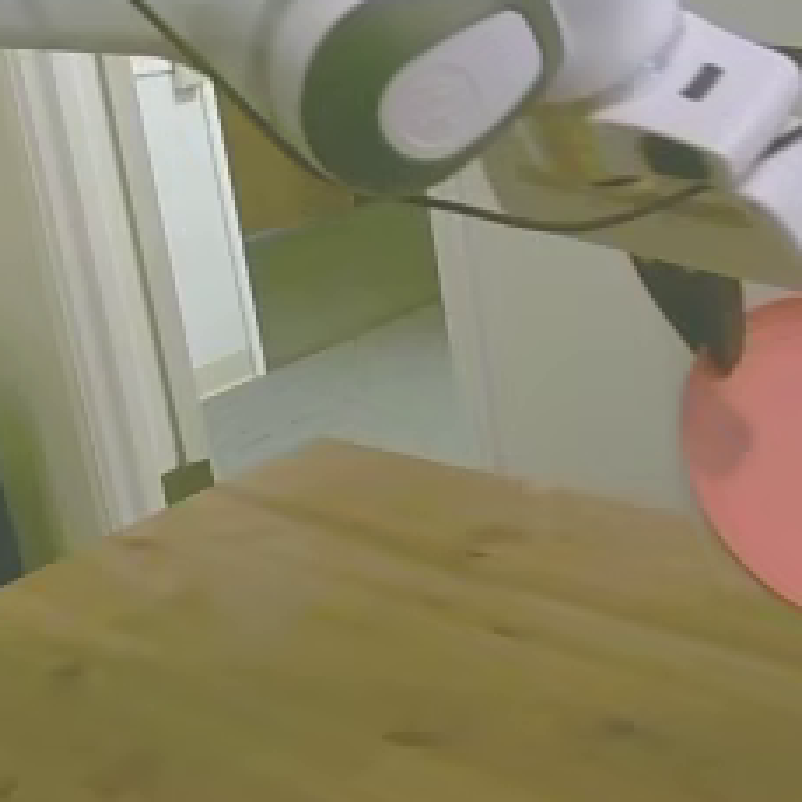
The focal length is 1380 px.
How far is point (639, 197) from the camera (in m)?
0.651
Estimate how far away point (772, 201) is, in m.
0.578
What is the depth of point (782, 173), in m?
0.582
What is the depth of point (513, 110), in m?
0.536
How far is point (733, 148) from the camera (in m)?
0.563
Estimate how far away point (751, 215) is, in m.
0.609
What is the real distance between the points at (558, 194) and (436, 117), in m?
0.175
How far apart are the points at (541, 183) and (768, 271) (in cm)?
12.9
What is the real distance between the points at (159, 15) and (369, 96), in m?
0.131
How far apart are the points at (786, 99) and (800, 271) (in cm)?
8.1
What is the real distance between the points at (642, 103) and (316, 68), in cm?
14.7
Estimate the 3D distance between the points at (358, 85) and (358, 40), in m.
0.017
